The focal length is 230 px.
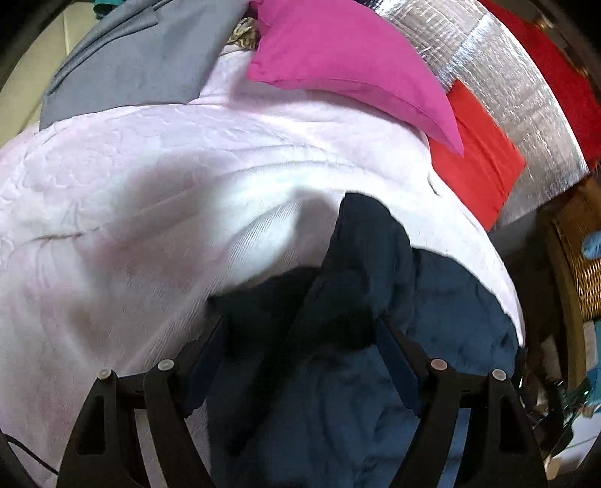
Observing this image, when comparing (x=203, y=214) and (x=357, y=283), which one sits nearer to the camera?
(x=357, y=283)

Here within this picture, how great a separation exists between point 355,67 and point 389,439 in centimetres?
33.5

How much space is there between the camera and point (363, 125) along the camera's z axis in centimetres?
30.8

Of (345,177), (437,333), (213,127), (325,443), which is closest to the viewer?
(325,443)

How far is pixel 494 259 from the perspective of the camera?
0.476 meters

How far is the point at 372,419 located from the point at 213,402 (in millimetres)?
87

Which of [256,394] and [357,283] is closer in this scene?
[256,394]

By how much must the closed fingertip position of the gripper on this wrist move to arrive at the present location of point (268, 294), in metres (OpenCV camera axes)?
(-0.019, -0.013, 0.002)

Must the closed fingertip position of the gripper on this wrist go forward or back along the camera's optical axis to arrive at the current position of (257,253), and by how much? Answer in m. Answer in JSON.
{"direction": "forward", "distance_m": 0.044}

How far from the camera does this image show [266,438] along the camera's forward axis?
8.2 cm

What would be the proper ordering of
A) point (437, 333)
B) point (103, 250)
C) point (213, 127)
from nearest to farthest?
1. point (103, 250)
2. point (437, 333)
3. point (213, 127)

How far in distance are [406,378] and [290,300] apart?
79mm

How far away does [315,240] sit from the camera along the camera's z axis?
0.206 meters

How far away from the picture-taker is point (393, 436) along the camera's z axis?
0.100 meters

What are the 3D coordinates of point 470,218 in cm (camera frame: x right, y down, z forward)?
(43.3, -9.9, 46.5)

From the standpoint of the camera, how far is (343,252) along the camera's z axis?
0.467 ft

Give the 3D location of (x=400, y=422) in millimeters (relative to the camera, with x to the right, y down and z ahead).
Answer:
(62, 102, 106)

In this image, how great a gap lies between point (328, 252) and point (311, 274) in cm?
1.8

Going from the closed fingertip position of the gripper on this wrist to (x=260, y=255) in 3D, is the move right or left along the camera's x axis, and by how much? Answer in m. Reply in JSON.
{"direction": "left", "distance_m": 0.030}

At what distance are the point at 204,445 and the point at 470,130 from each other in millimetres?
852

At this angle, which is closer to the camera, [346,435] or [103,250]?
[346,435]

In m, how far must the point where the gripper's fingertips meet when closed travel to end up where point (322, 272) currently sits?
0.030

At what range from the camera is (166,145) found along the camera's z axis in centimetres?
18.7

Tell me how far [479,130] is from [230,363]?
834 millimetres

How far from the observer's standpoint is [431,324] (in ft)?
0.486

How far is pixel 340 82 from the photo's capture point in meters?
0.204

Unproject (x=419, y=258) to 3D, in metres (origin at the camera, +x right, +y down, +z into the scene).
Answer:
(0.100, 0.001, 0.176)
